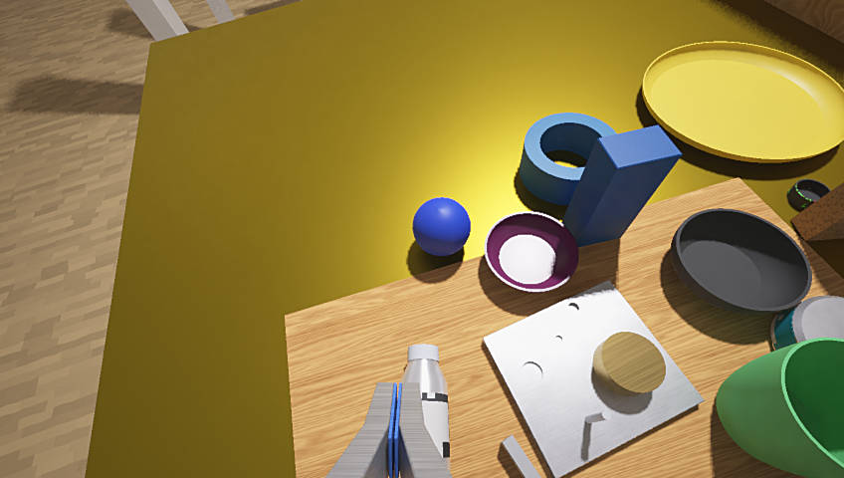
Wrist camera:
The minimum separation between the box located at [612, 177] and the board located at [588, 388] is 5cm.
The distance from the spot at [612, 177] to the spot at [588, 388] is 19cm.
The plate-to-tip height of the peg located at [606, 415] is 5cm.
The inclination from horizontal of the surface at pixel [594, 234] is 90 degrees.
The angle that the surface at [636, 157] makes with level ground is 1 degree.
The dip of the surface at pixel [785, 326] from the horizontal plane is 90 degrees.
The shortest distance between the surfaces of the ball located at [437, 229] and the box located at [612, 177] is 11cm.
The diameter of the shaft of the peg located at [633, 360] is 5cm.
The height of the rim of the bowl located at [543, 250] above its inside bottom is 2cm.
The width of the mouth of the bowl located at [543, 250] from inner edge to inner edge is 9cm.
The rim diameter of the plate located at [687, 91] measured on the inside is 24cm.
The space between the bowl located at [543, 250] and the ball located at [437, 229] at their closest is 2cm.
